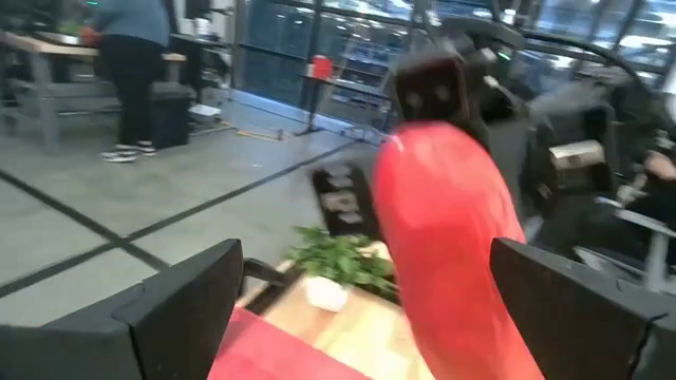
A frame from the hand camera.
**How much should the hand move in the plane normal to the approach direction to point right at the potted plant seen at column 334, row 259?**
2.0 cm left, 20.2 cm down.

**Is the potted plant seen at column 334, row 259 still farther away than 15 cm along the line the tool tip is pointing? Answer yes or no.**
Yes.

